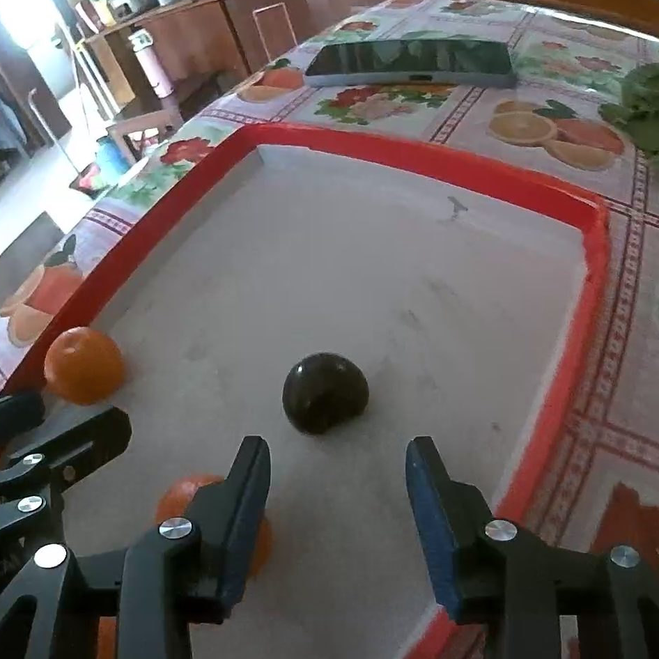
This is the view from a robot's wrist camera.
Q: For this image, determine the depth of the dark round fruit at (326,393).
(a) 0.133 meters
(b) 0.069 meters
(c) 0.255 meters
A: (a) 0.133 meters
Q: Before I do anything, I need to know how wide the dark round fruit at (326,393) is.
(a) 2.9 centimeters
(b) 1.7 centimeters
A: (a) 2.9 centimeters
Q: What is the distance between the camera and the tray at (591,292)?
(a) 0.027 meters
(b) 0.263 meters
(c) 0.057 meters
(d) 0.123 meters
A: (d) 0.123 meters
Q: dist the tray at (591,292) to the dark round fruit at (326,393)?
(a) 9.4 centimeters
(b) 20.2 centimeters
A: (a) 9.4 centimeters
